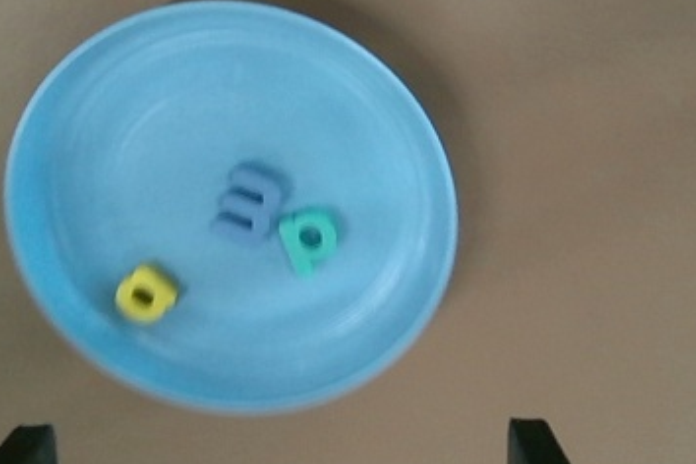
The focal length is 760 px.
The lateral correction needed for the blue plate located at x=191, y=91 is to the left.
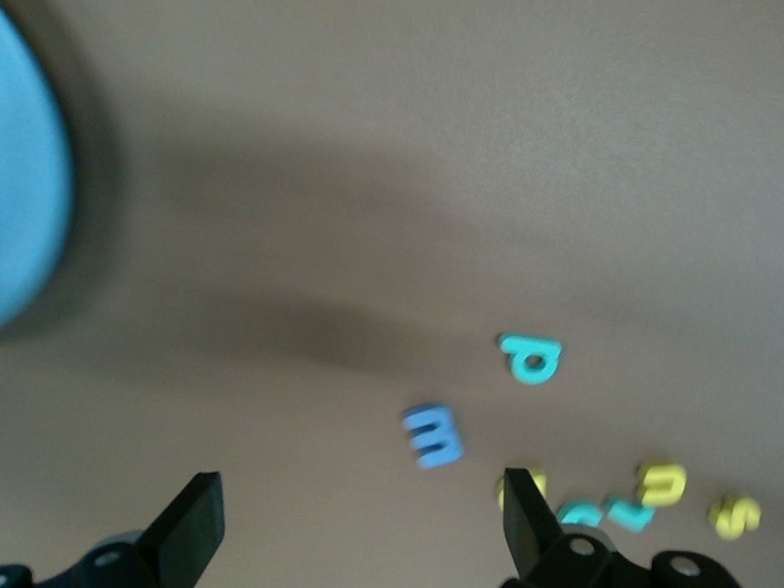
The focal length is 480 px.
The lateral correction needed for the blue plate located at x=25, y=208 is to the left.
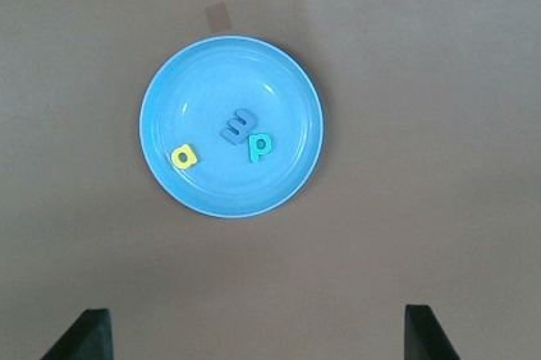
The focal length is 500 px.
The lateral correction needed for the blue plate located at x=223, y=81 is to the left.
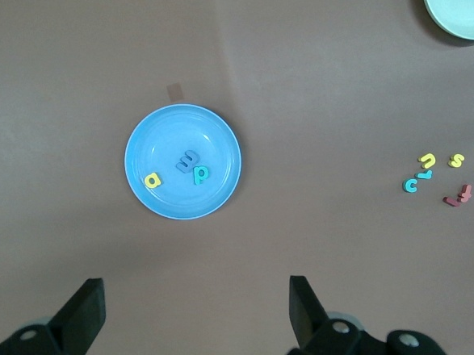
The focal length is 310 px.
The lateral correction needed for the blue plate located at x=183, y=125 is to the left.
